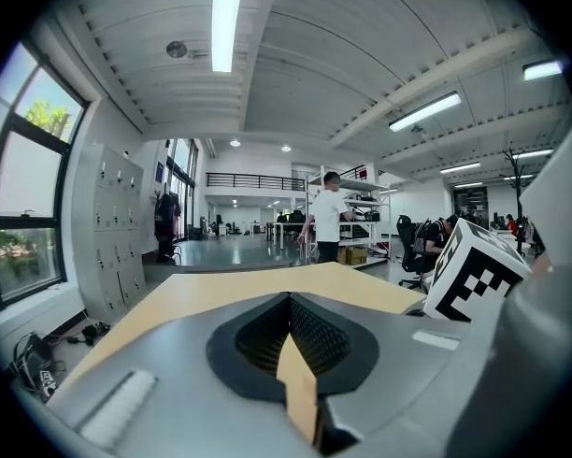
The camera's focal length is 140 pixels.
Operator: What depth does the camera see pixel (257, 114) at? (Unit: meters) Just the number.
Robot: 1.93
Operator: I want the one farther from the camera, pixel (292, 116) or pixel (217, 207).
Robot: pixel (217, 207)
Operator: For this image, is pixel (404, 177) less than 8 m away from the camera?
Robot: yes
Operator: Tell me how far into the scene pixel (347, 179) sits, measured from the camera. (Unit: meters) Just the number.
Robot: 2.38
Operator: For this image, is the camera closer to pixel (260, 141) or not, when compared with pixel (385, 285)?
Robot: no
